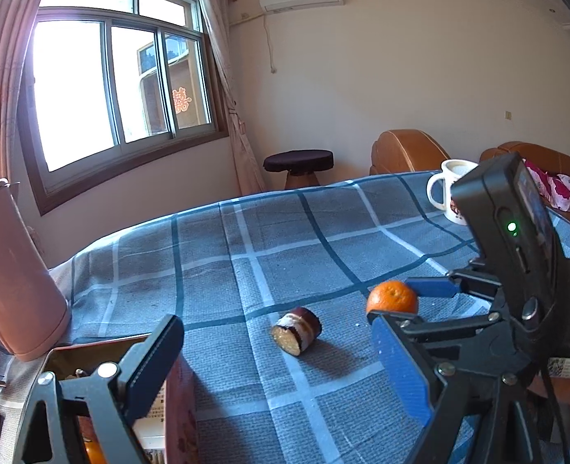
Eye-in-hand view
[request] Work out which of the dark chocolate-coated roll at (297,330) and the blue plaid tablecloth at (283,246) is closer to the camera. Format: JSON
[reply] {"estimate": "dark chocolate-coated roll"}
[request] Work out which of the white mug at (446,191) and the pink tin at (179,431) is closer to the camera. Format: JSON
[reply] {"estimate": "pink tin"}
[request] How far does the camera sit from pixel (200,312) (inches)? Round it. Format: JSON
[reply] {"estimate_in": 10}
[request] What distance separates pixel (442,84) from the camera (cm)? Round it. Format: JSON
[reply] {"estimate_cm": 178}
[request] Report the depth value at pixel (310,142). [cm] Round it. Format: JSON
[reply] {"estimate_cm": 240}
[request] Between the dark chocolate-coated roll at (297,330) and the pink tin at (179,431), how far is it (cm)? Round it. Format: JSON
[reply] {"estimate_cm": 12}
